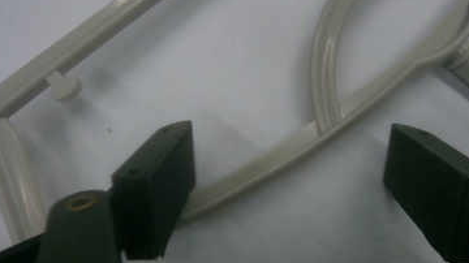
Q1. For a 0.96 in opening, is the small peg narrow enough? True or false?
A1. True

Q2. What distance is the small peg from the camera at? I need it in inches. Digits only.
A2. 4.3

